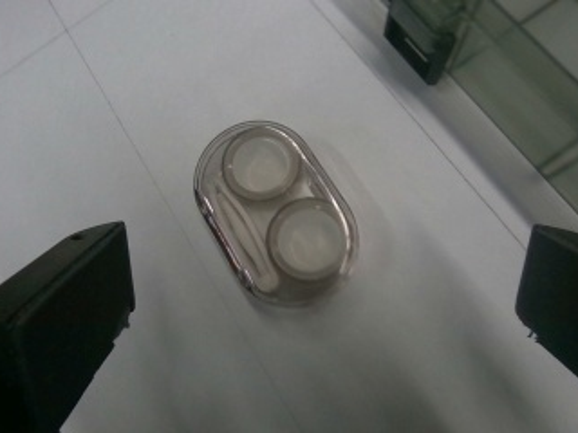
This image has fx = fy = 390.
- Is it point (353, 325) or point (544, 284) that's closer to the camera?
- Point (544, 284)
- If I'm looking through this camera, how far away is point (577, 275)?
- 7.5 centimeters
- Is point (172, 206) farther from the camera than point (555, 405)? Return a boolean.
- True
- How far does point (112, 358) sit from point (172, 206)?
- 5.8 centimeters
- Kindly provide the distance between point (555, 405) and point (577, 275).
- 6.4 centimeters
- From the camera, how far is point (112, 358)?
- 13.9 centimeters
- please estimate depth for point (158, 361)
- 13.7 centimeters
